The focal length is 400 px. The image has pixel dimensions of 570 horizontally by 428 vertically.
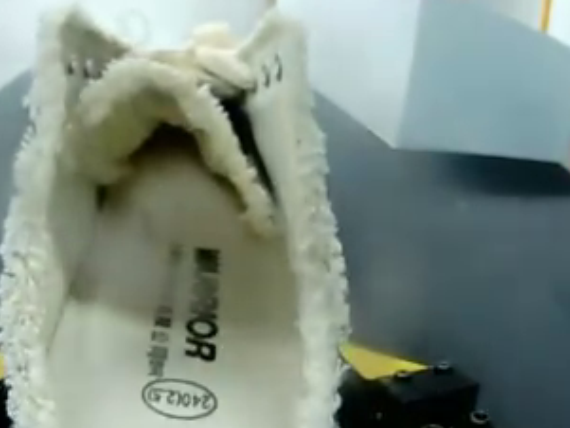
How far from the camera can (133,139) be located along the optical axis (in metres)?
0.123

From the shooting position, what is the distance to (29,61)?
1.227m

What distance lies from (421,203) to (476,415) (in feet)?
0.639

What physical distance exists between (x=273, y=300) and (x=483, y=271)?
5.52 inches

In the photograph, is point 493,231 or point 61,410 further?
point 493,231

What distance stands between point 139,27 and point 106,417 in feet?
4.927

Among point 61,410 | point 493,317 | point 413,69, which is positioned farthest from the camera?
point 413,69

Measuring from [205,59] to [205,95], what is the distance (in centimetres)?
6.7

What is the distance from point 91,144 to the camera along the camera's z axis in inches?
4.18

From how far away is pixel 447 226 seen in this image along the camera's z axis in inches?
9.25

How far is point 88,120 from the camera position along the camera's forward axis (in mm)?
99

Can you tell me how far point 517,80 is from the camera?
339 millimetres

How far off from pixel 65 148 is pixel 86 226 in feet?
0.107

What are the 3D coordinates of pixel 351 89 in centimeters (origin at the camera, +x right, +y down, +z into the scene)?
(7.2, -12.5, 39.6)

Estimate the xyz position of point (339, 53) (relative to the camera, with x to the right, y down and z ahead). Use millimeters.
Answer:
(66, -170, 410)

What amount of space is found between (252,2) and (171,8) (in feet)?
0.996

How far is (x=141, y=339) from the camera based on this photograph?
0.304 ft

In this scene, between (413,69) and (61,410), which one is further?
(413,69)

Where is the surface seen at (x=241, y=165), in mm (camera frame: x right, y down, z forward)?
(-13, -14, 118)

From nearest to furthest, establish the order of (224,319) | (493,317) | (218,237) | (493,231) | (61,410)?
(61,410) < (224,319) < (218,237) < (493,317) < (493,231)

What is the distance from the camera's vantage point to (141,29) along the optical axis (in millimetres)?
1295

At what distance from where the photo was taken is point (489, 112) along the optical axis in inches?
13.75

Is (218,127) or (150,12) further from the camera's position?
(150,12)
